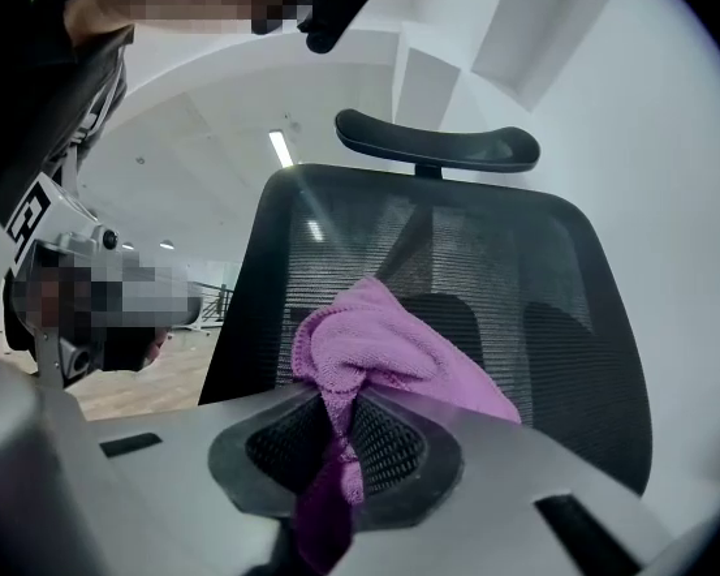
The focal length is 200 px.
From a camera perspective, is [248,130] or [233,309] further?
[248,130]

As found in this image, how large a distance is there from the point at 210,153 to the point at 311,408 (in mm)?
4219

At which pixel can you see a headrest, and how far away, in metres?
(439, 144), 0.269 metres

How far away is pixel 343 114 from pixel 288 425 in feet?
1.22

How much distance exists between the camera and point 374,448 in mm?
77

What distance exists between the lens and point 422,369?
0.305 feet

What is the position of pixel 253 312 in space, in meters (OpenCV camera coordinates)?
(-0.085, 0.019, 0.142)

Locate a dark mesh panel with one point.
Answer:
[543,312]

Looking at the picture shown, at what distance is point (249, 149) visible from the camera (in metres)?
2.53

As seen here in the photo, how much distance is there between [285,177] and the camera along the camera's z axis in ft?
0.79

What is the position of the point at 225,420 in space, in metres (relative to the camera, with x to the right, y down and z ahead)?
(-0.045, 0.046, 0.051)

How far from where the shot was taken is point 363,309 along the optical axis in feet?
0.36

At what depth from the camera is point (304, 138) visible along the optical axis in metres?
2.45

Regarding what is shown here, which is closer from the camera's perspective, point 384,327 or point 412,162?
point 384,327

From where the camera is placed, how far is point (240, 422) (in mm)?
52

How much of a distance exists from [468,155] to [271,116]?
3.09m

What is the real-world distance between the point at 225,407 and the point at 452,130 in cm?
80.9

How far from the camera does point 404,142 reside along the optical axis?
10.29 inches

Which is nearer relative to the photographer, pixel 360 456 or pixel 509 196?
pixel 360 456
